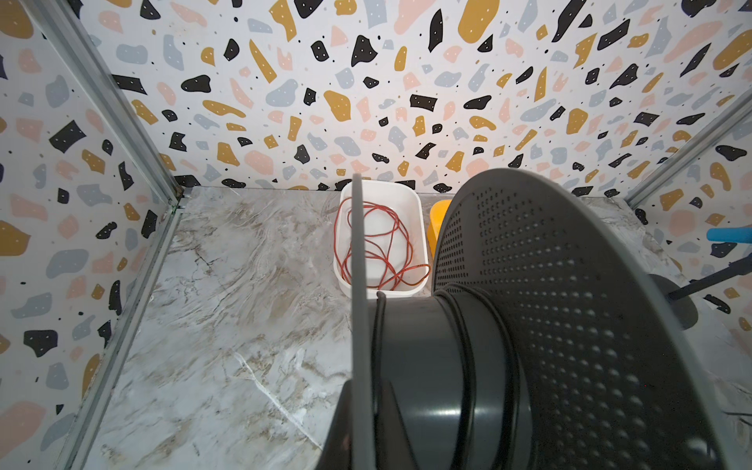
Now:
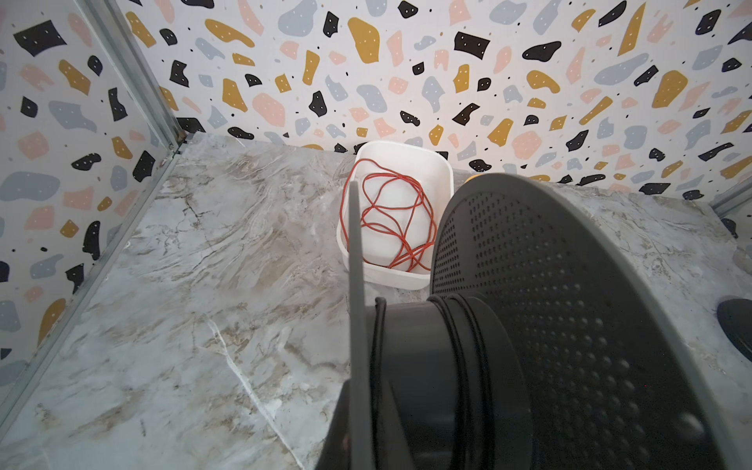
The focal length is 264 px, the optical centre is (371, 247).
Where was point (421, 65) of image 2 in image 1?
[385, 119]
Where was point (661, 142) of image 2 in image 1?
[579, 157]
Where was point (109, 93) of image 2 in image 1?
[119, 168]
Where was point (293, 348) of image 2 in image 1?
[308, 365]
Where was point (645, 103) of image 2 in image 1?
[561, 131]
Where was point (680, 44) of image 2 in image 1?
[576, 91]
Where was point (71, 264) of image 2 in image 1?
[101, 322]
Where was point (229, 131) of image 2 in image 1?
[223, 182]
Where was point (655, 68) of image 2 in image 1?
[562, 108]
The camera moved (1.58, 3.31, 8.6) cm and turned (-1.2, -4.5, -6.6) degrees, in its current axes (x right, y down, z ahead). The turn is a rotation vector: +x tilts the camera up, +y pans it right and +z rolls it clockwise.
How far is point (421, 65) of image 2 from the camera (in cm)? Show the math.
Match in image 1: (385, 119)
Lens distortion: small, but non-square pixels can throw off triangulation
Depth: about 42.0 cm
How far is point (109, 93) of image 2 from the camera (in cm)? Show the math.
Match in image 1: (119, 168)
Lens distortion: small, but non-square pixels can throw off triangulation
Depth: about 40.6 cm
